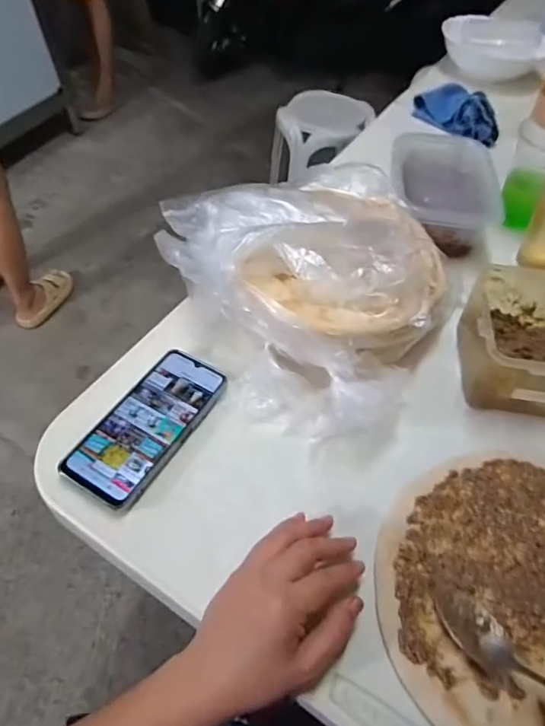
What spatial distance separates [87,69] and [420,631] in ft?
8.389

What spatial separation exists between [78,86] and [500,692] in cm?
259.6

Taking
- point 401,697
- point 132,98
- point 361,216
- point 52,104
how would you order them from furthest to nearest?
point 132,98 > point 52,104 > point 361,216 > point 401,697

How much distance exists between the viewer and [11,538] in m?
1.071

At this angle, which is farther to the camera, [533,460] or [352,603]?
[533,460]

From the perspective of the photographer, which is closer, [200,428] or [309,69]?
[200,428]

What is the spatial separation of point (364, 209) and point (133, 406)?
0.356 meters

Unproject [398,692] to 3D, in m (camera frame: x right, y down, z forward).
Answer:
(0.089, 0.232, 0.322)

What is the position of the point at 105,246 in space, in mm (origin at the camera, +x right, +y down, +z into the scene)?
(-607, -421, 1660)

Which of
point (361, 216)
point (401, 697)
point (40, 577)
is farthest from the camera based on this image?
point (40, 577)

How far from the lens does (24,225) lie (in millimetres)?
1832

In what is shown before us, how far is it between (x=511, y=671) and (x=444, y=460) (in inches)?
6.48

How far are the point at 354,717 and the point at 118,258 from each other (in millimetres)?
1621

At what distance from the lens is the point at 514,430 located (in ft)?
1.509

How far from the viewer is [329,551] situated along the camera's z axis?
348 millimetres

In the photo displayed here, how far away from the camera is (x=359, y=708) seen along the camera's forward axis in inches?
12.56

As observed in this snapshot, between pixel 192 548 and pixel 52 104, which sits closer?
pixel 192 548

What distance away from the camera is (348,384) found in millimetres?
453

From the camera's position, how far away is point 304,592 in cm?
30.8

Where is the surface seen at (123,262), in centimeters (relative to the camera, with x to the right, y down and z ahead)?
(-54.7, -37.1, 168.2)

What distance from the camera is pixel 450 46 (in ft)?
3.141

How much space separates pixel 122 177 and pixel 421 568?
2093 millimetres

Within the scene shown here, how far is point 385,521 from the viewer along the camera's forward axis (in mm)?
393
